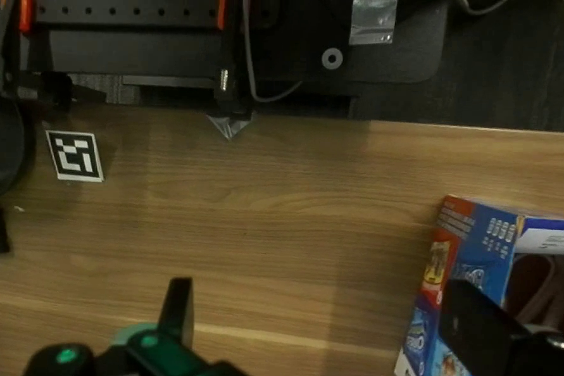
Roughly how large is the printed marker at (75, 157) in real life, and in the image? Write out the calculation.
Actual size ≈ 6.7 cm
Edge pixels: (69, 131), (80, 180)
Apparent size = √((80 − 69)² + (180 − 131)²) = 50 px
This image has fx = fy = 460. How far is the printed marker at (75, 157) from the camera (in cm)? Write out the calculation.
Distance from the camera = focal length × actual size ÷ apparent size = 460 × 6.7 ÷ 50 = 61.6 cm
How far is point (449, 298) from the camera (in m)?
0.155
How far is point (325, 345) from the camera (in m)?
0.615
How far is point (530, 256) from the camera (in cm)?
54.7
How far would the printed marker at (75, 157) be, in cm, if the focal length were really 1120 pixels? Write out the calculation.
Distance from the camera = focal length × actual size ÷ apparent size = 1120 × 6.7 ÷ 50 = 150.1 cm
